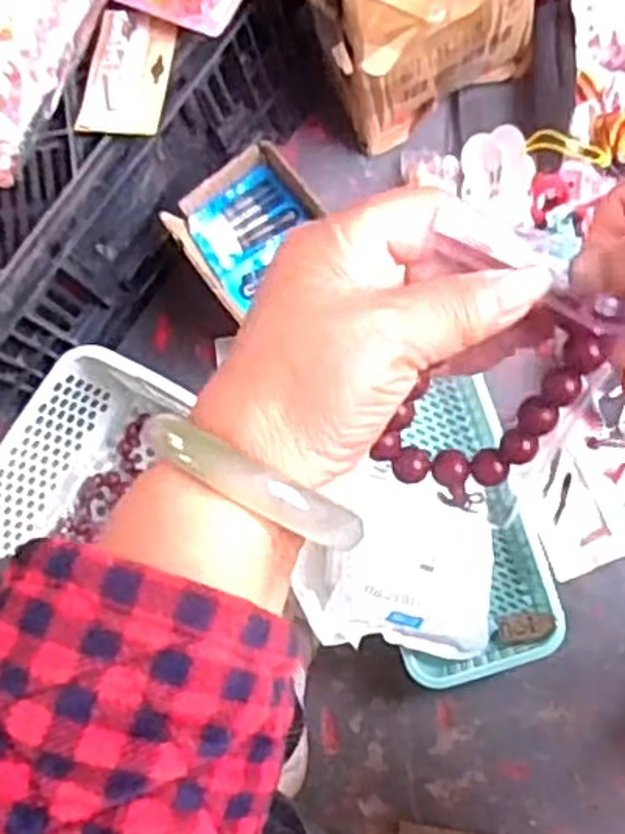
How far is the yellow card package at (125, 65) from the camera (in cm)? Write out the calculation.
Endpoints: (143, 13), (112, 136)
Actual size ≈ 8.5 cm
Apparent size = √((143 − 112)² + (136 − 13)²) = 127 px
Focal length ≈ 890 px
Distance = focal length × actual size ÷ apparent size = 890 × 8.5 ÷ 127 = 59.6 cm
